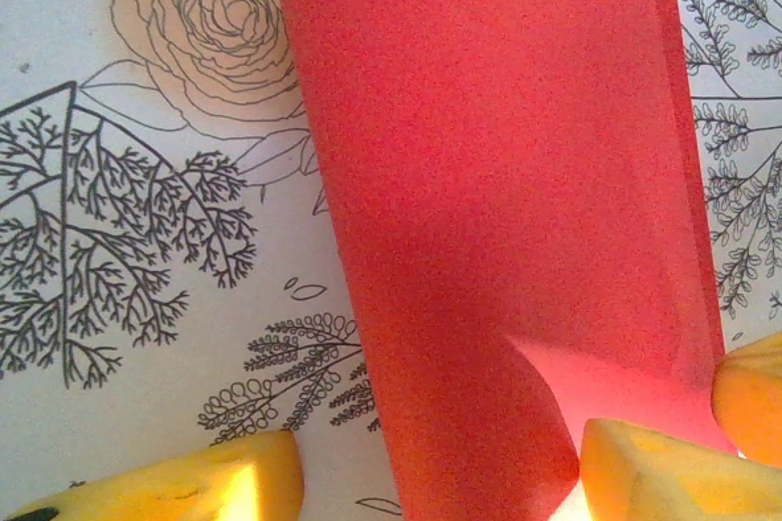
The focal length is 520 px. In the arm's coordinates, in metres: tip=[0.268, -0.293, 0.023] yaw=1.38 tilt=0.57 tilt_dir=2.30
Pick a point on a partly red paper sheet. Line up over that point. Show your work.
Partly red paper sheet: at (495, 87)
Going straight down, the gripper lands at: (436, 448)
Offset right in the image ≈ 0.012 m
Offset up in the image ≈ 0.066 m
Image right, in the arm's axes = (cos(yaw), sin(yaw)) = (cos(1.38), sin(1.38)) = (0.190, 0.982)
Image up, in the arm's axes = (-sin(yaw), cos(yaw)) = (-0.982, 0.190)
Move = offset right × image right + offset up × image up = 0.012 × (0.190, 0.982) + 0.066 × (-0.982, 0.190) = (-0.063, 0.024) m
Target = tip + move = (0.268, -0.293) + (-0.063, 0.024) = (0.205, -0.269) m
Distance to move = √((-0.063)² + 0.024²) = 0.067 m
Lined up to begin with (within 0.02 m)? 0.067 ≥ 0.02, so no
